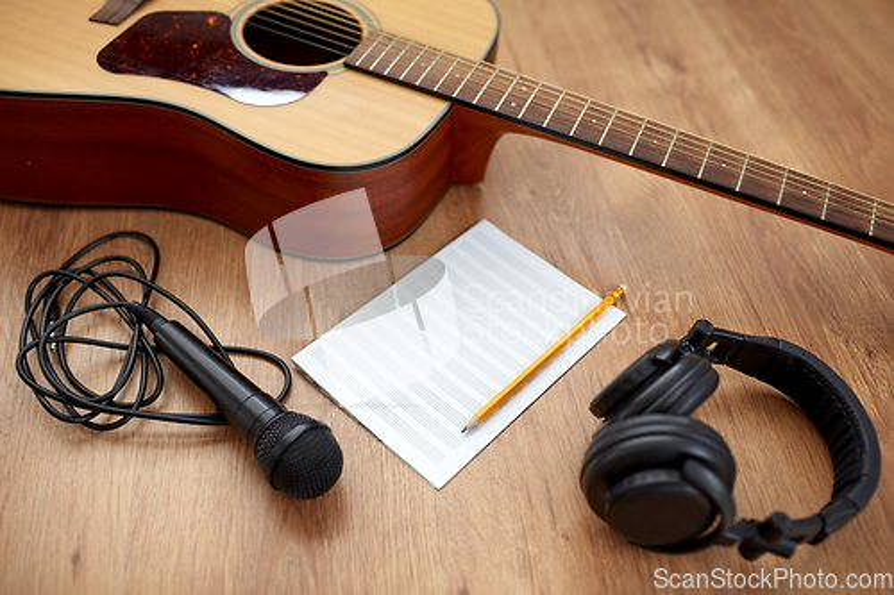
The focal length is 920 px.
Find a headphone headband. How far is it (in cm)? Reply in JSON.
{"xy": [825, 417], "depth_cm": 67.9}
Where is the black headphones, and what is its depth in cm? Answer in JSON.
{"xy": [696, 463], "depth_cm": 55.6}
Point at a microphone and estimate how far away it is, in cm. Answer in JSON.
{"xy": [254, 413], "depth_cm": 66.0}
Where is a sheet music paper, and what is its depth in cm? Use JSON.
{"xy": [455, 347], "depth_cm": 75.1}
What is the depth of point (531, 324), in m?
0.768
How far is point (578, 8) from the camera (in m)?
1.024
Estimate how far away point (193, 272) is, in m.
0.801
